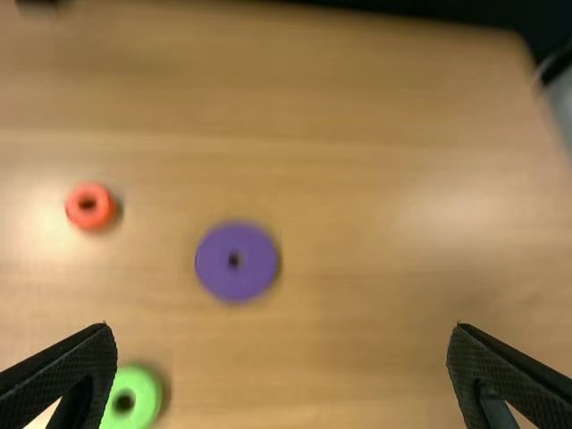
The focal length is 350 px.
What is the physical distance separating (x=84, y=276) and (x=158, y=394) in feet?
0.42

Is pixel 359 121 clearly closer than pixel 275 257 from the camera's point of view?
No

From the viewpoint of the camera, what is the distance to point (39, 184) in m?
0.35

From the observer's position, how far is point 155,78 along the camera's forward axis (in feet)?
1.39

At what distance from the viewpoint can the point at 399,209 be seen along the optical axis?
402 millimetres

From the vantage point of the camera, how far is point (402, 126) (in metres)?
0.45

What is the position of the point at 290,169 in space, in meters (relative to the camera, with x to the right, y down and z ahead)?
(0.011, -0.054, 0.401)

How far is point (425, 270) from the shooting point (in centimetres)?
37.7

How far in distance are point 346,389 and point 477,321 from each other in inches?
6.38

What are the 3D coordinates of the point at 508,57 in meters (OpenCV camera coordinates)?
(0.365, -0.253, 0.547)

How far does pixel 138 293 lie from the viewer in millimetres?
322

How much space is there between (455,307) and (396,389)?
0.11 metres

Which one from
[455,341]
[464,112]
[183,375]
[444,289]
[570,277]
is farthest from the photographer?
[464,112]

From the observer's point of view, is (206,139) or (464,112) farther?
(464,112)

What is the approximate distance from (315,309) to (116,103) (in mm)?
322

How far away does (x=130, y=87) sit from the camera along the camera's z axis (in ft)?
1.35

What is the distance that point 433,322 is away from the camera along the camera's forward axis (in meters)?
0.35

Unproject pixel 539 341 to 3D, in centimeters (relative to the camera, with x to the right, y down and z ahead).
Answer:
(27.5, 13.4, 36.5)

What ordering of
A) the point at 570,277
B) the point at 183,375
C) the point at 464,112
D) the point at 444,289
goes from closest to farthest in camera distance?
1. the point at 183,375
2. the point at 444,289
3. the point at 570,277
4. the point at 464,112

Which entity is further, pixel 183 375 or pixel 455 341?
pixel 183 375

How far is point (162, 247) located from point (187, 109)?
0.17m

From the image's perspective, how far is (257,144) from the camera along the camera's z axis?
40.8 centimetres

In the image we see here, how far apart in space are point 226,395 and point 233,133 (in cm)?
27.6
